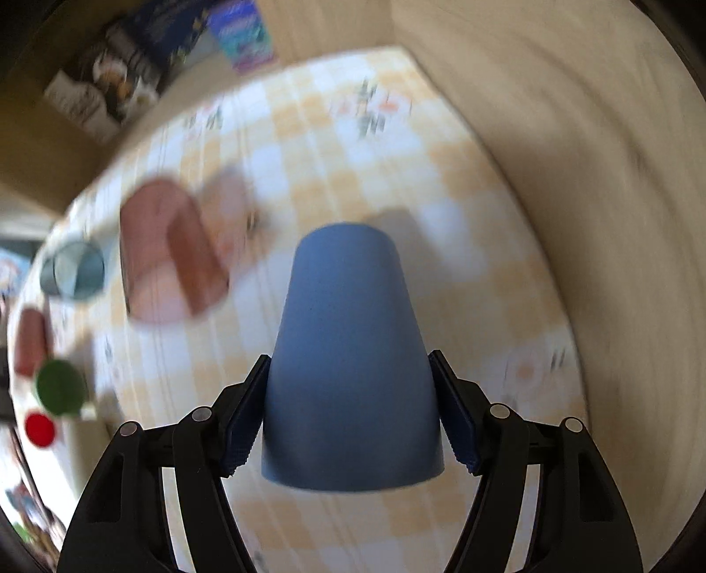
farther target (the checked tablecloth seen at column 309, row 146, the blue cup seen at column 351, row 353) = The checked tablecloth.
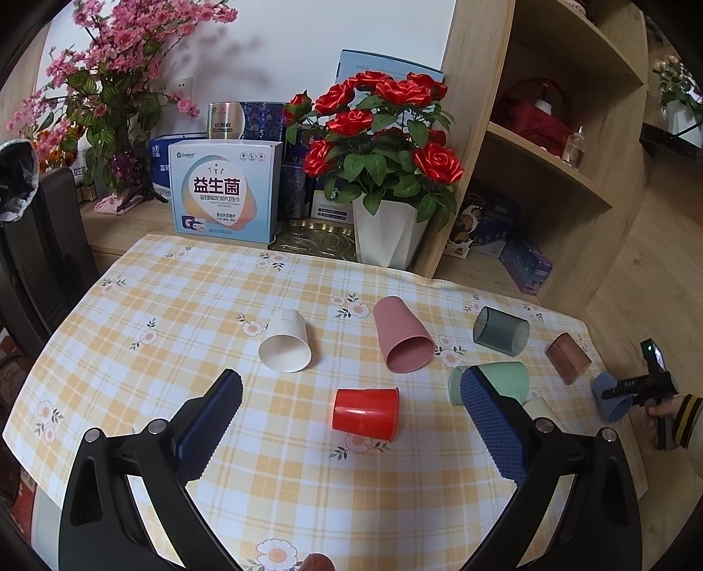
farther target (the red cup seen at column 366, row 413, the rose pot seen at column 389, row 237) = The rose pot.
